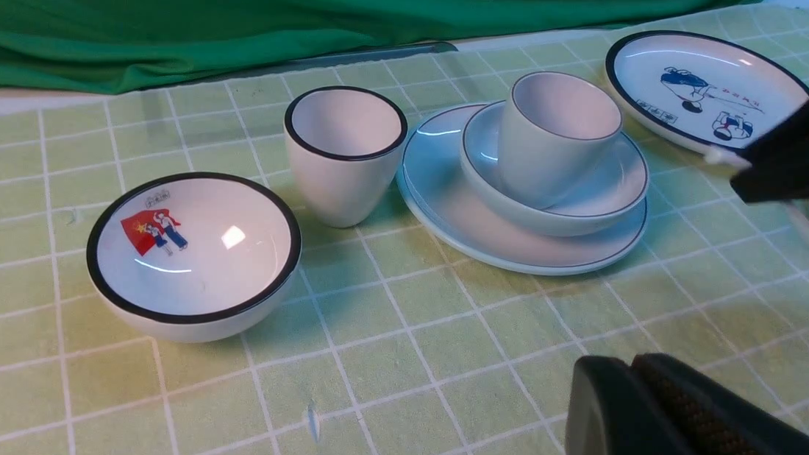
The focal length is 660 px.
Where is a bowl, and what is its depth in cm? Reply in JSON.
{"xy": [195, 240], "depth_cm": 41.1}
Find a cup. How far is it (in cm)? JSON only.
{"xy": [345, 124], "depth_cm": 44.1}
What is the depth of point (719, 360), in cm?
40.5
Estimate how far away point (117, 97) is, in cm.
52.9
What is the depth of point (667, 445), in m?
0.09
